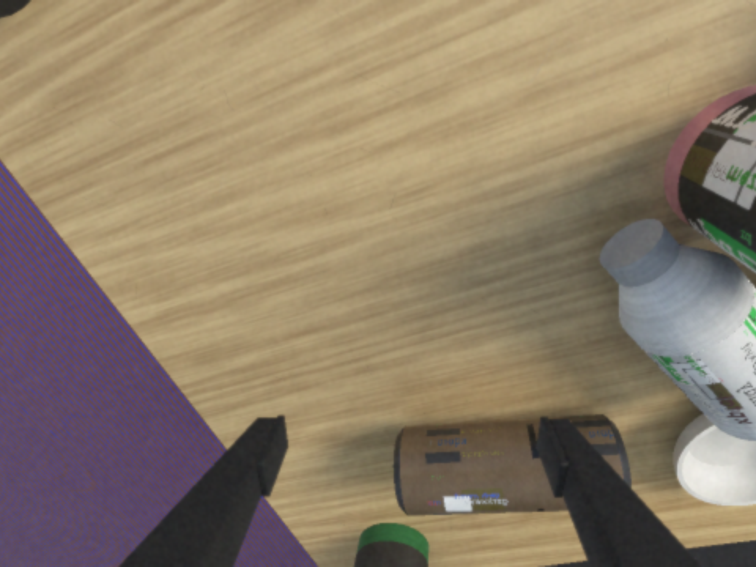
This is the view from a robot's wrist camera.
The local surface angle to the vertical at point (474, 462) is 35 degrees.
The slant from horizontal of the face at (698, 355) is 19 degrees.
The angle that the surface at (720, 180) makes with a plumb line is 0 degrees.
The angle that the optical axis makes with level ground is 61 degrees.
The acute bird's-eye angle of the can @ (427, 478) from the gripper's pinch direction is 10 degrees.
